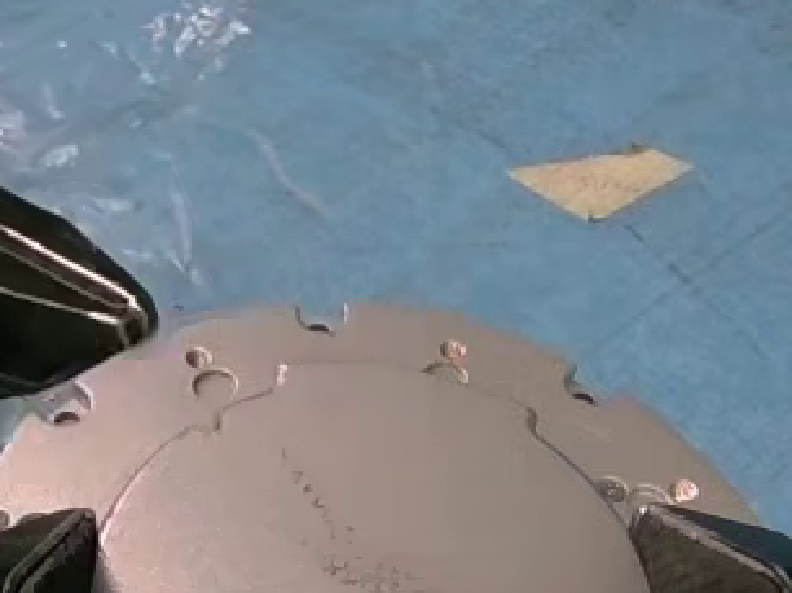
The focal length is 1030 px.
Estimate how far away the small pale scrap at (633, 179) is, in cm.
19.9
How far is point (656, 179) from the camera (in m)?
0.204
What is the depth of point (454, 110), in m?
0.243
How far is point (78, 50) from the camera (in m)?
0.332
